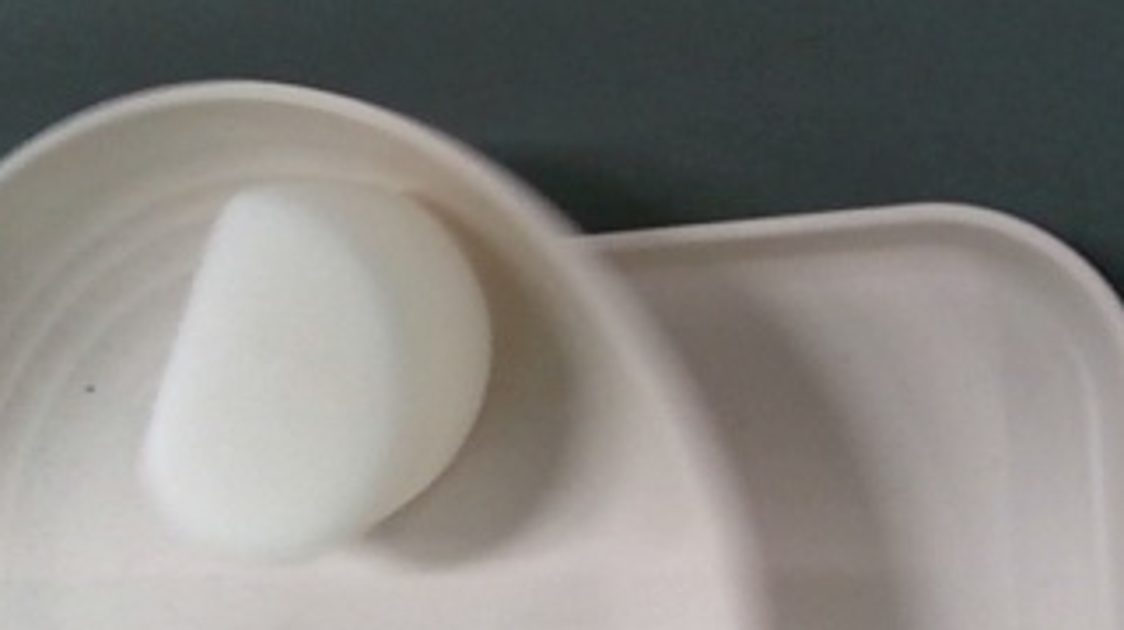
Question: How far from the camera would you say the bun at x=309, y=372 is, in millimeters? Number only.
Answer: 212

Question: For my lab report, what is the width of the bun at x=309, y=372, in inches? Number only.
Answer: 2.1

